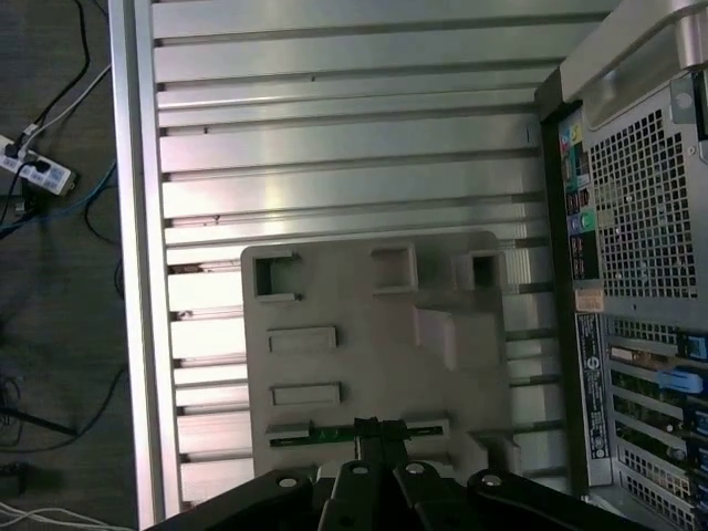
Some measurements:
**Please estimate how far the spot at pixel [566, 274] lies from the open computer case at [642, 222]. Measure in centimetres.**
9.0

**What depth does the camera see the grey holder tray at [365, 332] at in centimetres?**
36.5

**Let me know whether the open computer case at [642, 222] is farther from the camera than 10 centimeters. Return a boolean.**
true

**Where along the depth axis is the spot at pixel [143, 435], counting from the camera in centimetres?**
36.3

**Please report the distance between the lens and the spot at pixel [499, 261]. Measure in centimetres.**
33.4

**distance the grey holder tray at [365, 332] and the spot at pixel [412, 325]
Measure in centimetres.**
3.9

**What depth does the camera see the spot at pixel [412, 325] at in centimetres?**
36.6

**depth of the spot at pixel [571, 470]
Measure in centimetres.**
36.0

